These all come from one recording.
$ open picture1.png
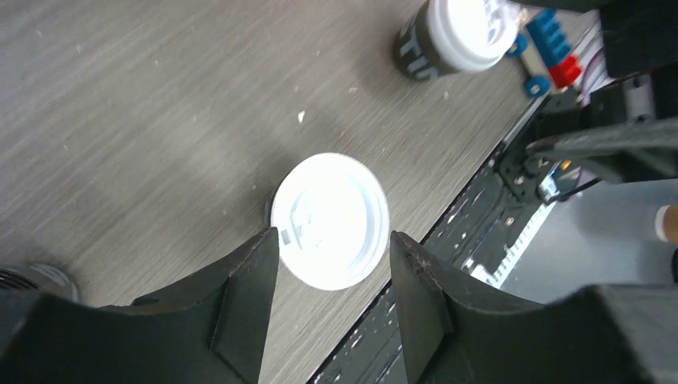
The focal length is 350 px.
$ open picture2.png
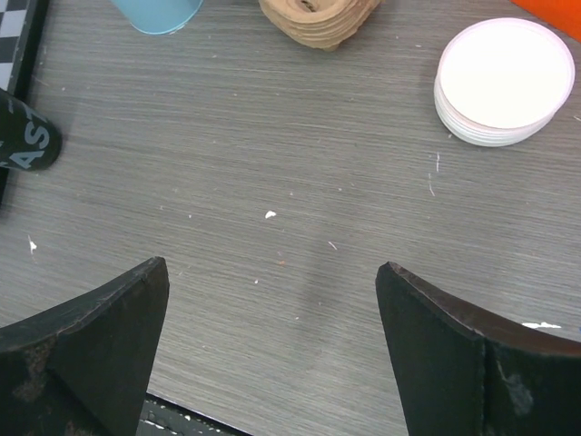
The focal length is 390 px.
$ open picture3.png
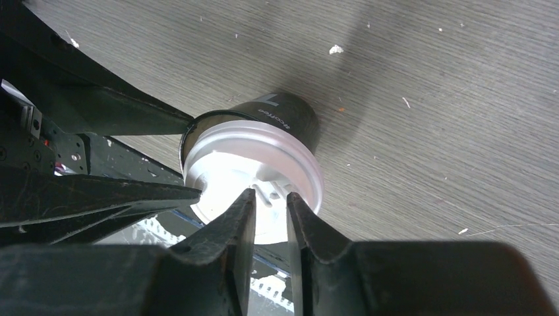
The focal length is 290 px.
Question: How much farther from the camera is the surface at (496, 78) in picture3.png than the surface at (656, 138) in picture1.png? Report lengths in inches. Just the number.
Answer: 2.0

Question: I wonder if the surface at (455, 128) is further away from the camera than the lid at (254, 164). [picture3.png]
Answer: Yes

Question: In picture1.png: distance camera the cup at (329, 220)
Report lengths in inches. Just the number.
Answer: 9.2

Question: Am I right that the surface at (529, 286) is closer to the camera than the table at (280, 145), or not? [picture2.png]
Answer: Yes

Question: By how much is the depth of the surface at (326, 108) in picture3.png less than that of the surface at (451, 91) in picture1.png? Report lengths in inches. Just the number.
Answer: 7.1

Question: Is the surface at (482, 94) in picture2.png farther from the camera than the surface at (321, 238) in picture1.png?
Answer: Yes

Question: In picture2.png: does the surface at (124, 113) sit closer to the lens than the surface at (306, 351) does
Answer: No

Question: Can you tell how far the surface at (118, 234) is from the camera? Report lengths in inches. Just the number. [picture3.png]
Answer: 17.8

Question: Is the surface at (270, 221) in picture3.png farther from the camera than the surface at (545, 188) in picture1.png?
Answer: No

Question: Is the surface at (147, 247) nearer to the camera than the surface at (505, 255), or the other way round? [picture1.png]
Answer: surface at (147, 247)

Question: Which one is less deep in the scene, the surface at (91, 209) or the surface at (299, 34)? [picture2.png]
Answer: surface at (299, 34)

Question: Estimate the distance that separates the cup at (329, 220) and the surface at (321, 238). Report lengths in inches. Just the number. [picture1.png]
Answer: 0.5

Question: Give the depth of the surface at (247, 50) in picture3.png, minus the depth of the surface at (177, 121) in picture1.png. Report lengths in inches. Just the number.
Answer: -2.2

